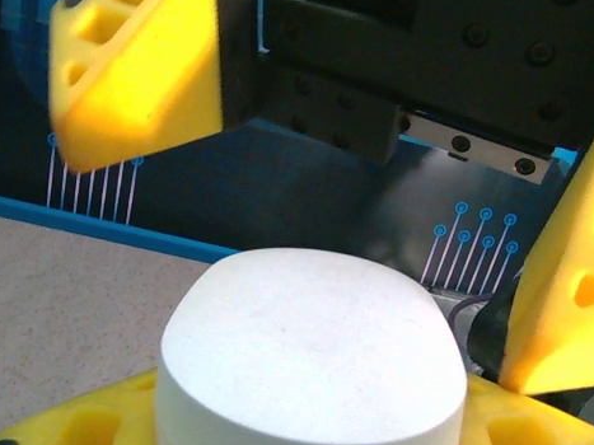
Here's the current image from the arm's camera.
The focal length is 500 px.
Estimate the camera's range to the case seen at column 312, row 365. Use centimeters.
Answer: 5.8
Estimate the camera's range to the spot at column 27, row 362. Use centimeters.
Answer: 39.5
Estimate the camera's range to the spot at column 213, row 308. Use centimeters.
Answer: 7.0
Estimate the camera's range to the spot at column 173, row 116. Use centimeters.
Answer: 13.5
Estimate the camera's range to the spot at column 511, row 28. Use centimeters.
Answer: 11.7
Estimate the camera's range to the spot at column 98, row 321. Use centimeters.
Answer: 46.8
